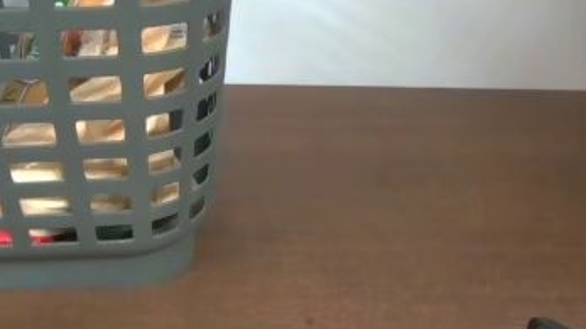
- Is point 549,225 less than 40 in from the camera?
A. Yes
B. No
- A
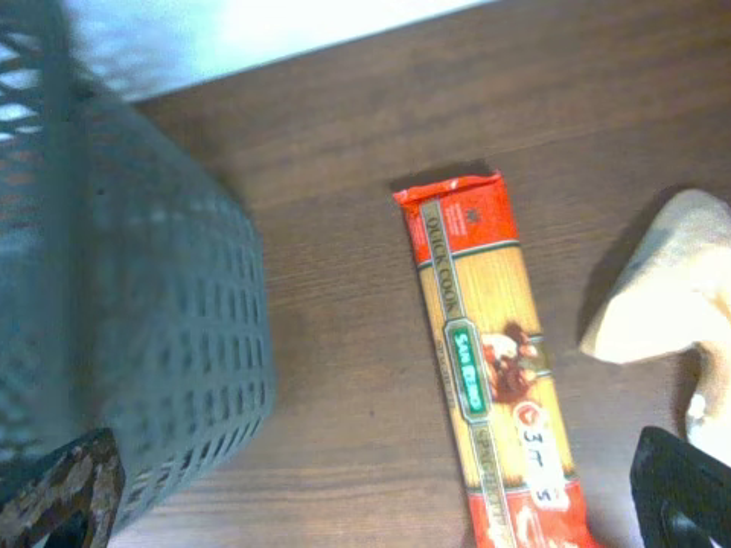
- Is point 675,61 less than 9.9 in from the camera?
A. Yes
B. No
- B
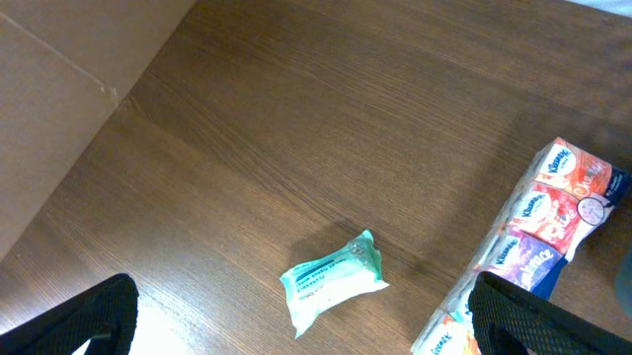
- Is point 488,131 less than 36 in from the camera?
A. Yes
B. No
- A
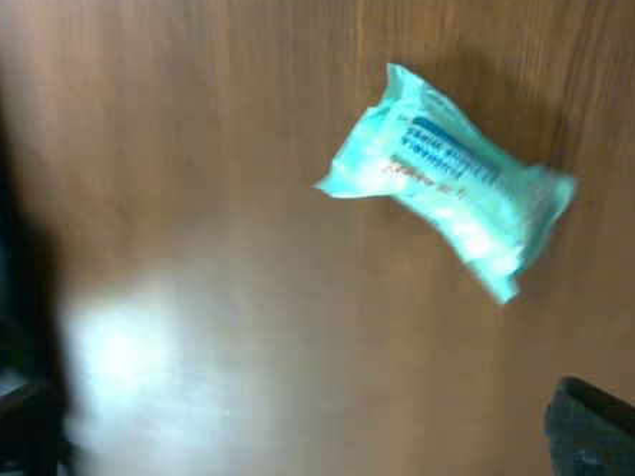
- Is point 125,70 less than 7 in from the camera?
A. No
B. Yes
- A
